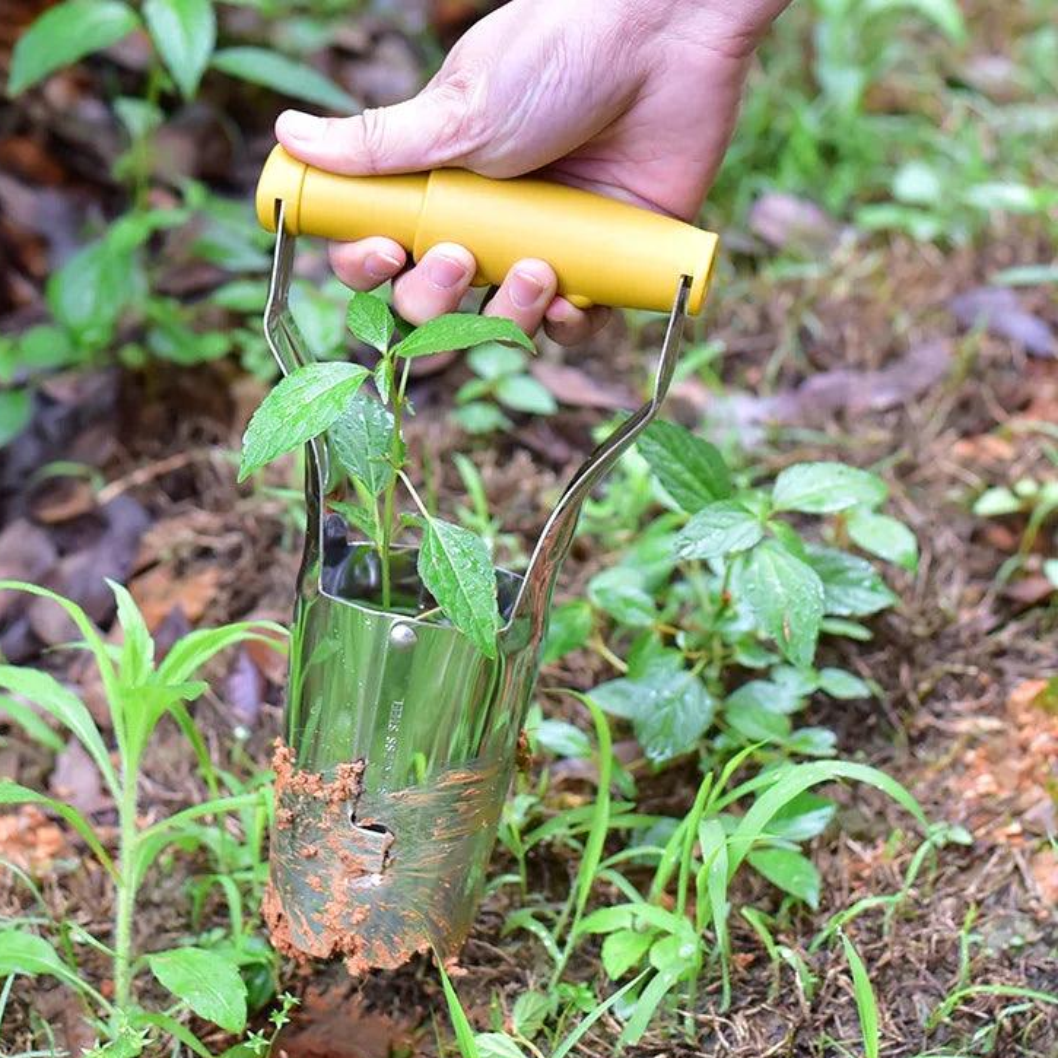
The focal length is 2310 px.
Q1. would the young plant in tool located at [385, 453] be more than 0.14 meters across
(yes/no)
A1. no

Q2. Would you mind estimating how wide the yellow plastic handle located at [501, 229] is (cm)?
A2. Roughly 2.9 centimeters.

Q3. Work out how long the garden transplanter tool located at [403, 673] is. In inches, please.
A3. Estimated 9.0 inches.

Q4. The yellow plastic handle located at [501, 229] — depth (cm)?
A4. Close to 65.6 centimeters.

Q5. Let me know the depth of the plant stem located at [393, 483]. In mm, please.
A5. I'd say 659 millimeters.

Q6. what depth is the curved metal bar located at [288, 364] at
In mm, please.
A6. It's about 666 millimeters away.

